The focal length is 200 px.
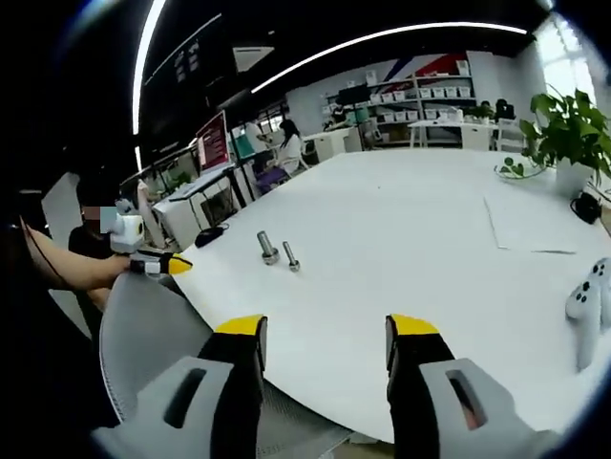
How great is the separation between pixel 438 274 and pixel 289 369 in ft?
0.797

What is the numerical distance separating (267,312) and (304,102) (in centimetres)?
658.1

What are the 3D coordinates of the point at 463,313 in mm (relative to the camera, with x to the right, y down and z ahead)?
(184, 106, 188)

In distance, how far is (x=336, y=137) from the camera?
11.932 ft

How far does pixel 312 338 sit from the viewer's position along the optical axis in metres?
0.231

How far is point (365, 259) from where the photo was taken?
0.338 m

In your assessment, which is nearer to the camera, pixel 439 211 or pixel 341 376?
pixel 341 376

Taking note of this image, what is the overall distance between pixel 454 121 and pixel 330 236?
9.806 feet

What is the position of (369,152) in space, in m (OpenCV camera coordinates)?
(0.312, -0.449, 1.104)

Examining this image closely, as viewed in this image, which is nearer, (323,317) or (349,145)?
(323,317)

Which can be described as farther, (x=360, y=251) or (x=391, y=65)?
(x=391, y=65)

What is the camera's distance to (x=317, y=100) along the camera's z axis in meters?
5.458

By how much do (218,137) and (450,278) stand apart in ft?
3.081

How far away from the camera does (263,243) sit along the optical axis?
15.20 inches

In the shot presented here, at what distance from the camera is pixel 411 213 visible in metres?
0.419

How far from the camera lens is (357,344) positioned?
20.8cm

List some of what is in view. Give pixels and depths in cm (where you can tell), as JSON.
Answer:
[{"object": "paper sheet", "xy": [520, 225]}, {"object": "stud", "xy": [267, 249], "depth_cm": 39.3}, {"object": "white controller", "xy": [587, 304]}, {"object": "mesh chair", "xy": [143, 326]}]

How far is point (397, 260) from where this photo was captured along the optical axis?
311 mm
